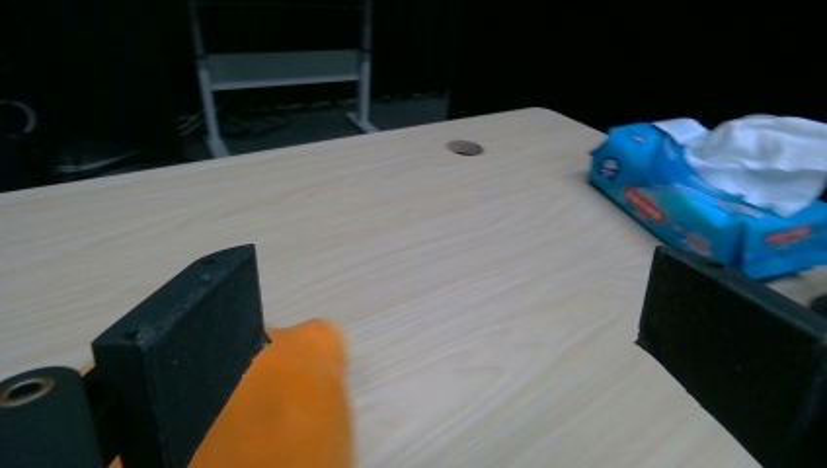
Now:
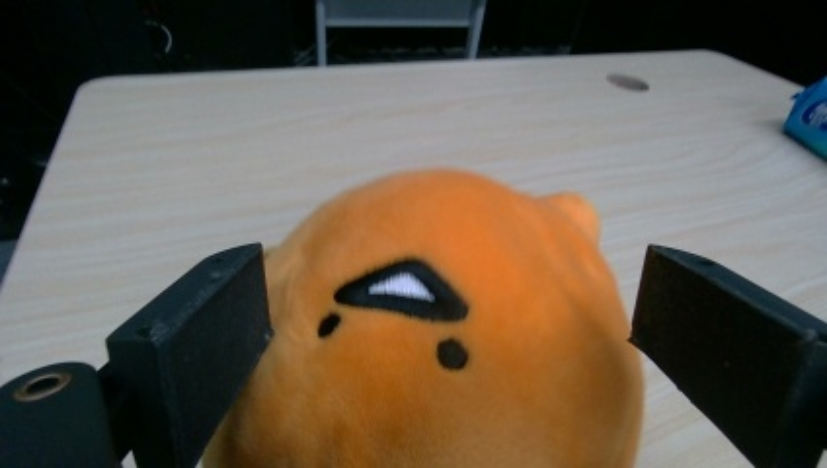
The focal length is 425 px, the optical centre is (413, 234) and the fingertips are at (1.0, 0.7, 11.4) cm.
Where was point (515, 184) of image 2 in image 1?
[343, 272]
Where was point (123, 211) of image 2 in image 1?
out of view
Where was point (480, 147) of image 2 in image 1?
[315, 236]
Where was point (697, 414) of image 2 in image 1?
out of view
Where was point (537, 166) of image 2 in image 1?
[368, 250]
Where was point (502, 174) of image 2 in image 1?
[334, 262]
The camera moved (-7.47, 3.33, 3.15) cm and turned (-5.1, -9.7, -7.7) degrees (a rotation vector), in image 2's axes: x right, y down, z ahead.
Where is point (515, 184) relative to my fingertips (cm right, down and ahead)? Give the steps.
Match in image 1: (343, 272)
Lens distortion: small
Without the rotation = (343, 272) rotated by (5.1, 9.7, 7.7) degrees = (414, 229)
Shift in x = 414 - 515 = -101 px
Pixels from centre = 414 - 413 = 1 px
Depth = (focal length × move right - pixels from centre × move ahead) / shift = (425 × (-7.47) - 1 × 3.15) / (-101) = (-3174.75 - 3.15) / (-101) = -3177.9 / (-101) = 31.5 cm
Right of the camera = (x - centre x) × depth / focal length = (515 - 413) × 31.5 / 425 = 7.6 cm
Down from the camera = (y - centre y) × depth / focal length = (184 - 234) × 31.5 / 425 = -3.7 cm
Offset = (right, down, depth) - fingertips = (7.6, -3.7, 31.5) - (1.0, 0.7, 11.4) = (6.6, -4.4, 20.1) cm
Is that point where the fingertips would close? no
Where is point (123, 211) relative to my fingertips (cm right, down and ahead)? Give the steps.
Match in image 1: out of view, so can't triangulate
Estimated depth ≈ 25.3 cm
Right of the camera = (x - centre x) × depth / focal length = (123 - 413) × 25.3 / 425 = -17.3 cm
Down from the camera = (y - centre y) × depth / focal length = (211 - 234) × 25.3 / 425 = -1.4 cm
Offset = (right, down, depth) - fingertips = (-17.3, -1.4, 25.3) - (1.0, 0.7, 11.4) = (-18.3, -2.1, 13.9) cm
Is that point where the fingertips would close? no
